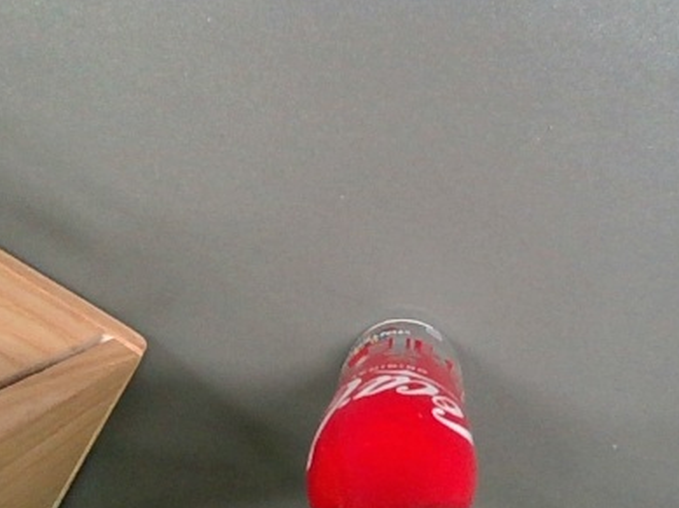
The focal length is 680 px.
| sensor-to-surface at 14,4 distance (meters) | 0.302 |
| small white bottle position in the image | no small white bottle visible |
